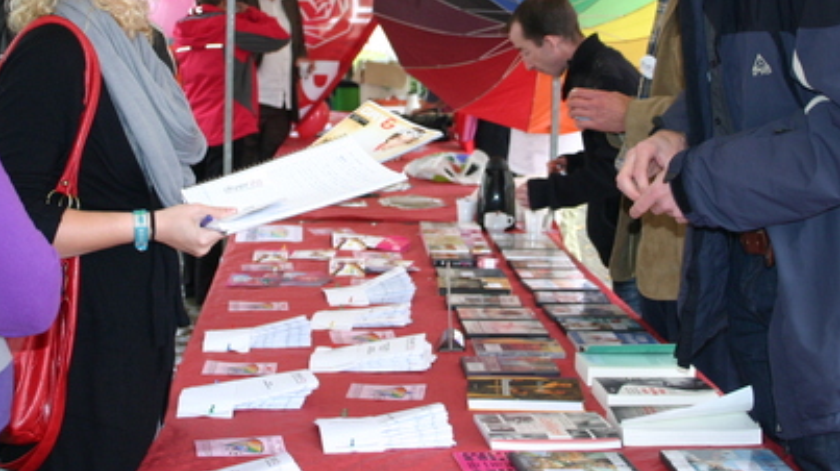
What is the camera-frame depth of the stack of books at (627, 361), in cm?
188.8
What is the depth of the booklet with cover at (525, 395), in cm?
175.1
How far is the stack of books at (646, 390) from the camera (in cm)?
172.7
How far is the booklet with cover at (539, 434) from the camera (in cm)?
159.7
